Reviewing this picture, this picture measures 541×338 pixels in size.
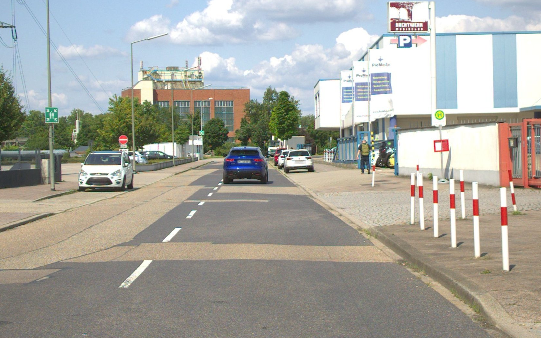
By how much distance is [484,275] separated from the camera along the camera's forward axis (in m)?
13.1

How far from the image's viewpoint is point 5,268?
16007 millimetres

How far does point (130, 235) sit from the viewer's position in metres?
21.0

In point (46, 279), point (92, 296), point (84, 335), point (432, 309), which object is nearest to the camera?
point (84, 335)

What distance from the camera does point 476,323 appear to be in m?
10.5

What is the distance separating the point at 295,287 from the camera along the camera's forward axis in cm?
1285

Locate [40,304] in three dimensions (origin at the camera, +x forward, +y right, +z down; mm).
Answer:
(11608, -2415, 1409)

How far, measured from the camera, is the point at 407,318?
10.6m

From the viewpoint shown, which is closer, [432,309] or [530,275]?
[432,309]

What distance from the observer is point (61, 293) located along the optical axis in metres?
12.5

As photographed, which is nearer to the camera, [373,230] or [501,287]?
[501,287]

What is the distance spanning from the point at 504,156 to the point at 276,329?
27020mm

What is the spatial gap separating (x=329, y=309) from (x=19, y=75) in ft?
136

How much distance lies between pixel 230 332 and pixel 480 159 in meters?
29.2

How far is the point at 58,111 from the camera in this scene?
42.3m

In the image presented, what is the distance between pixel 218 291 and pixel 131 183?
31815 millimetres

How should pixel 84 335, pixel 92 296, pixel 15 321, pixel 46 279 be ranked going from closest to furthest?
pixel 84 335, pixel 15 321, pixel 92 296, pixel 46 279

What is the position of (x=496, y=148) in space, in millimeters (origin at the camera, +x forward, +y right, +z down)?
(36436, 7396, -662)

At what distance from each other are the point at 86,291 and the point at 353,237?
865 cm

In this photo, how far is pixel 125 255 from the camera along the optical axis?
17.4 m

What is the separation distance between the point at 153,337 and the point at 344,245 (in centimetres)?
915

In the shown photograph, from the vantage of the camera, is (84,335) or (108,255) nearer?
(84,335)

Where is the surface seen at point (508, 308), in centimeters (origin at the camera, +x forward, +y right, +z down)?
(1057, 226, 131)
